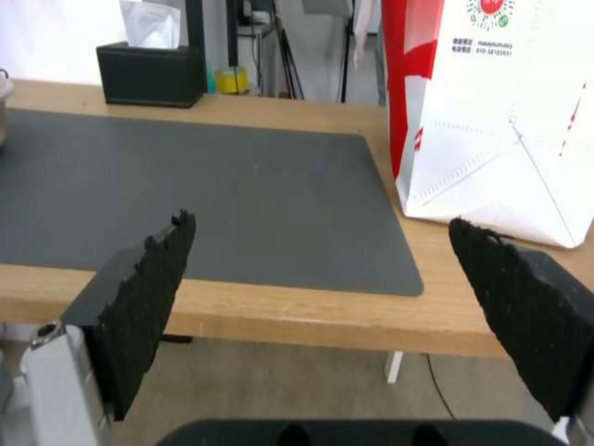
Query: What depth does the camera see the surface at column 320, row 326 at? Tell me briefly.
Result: Roughly 263 millimeters from the viewpoint.
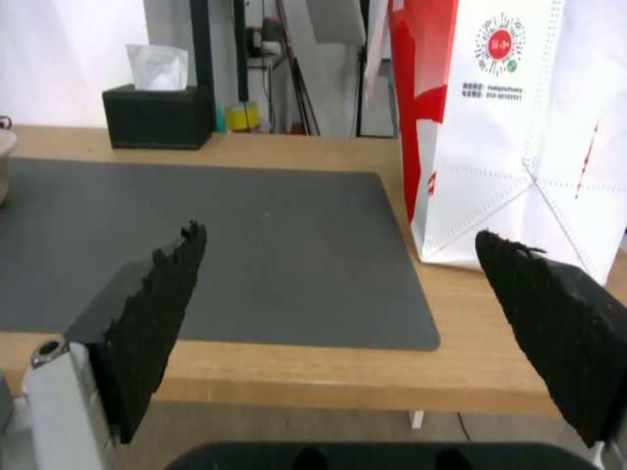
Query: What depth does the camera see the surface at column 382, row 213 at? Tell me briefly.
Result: Roughly 488 millimeters from the viewpoint.
